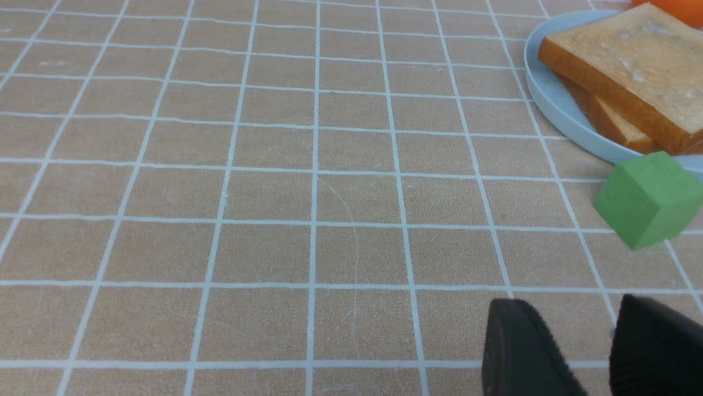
### In this photo, does the green cube near (650,199) lie less than 62 cm from the point the shot was taken from?
yep

### When you look at this photo, can you tell me which of the two, the light blue plate near (546,98) or the surface at (149,278), is positioned farther away from the camera that took it?
light blue plate near (546,98)

### Need the closer of the surface at (178,88) and the surface at (594,5) to the camera.
surface at (178,88)

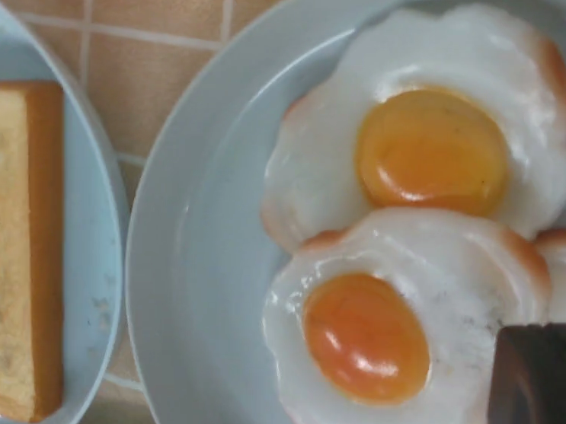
### In this photo, does the surface at (520,271) lie less than 10 cm from the point the shot was taken from?
nope

### When you look at this photo, can you tell me which of the two, the eggs near (375,337) or the surface at (82,19), is positioned farther away from the camera that took it?
surface at (82,19)

### Need the closer of the surface at (341,295) and the surface at (520,381) to the camera.
surface at (520,381)

